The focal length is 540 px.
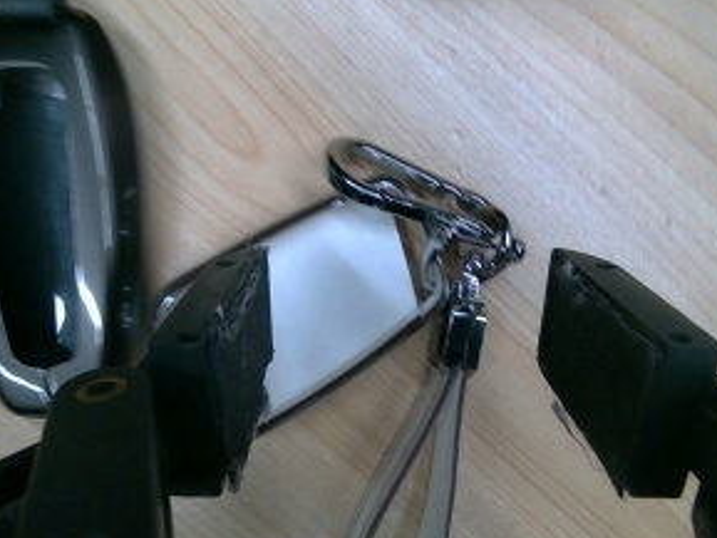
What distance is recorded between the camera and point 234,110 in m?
0.13

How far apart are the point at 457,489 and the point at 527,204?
0.08 meters

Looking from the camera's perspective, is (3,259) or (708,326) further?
(708,326)

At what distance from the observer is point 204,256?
0.13 meters

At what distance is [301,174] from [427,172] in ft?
0.10

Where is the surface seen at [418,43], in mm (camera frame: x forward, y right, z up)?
(133, 15, 56)

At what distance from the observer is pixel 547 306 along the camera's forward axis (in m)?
0.10

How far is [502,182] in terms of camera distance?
13.8 centimetres

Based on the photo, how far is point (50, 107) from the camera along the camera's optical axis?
0.11 meters

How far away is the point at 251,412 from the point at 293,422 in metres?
0.05

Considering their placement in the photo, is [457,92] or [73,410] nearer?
[73,410]

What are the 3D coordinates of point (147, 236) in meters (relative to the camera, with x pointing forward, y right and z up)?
(0.130, -0.051, 0.008)

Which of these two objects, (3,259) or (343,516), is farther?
(343,516)

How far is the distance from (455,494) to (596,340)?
77mm

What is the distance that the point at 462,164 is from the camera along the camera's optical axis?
0.14 metres

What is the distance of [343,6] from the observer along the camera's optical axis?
5.16 inches

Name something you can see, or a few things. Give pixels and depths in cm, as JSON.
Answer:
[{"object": "pale strap", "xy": [440, 467], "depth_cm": 14.1}, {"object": "tag", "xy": [341, 298], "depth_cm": 13.1}, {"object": "chrome clasp", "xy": [423, 202], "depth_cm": 12.7}]

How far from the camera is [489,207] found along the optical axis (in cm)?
13.3
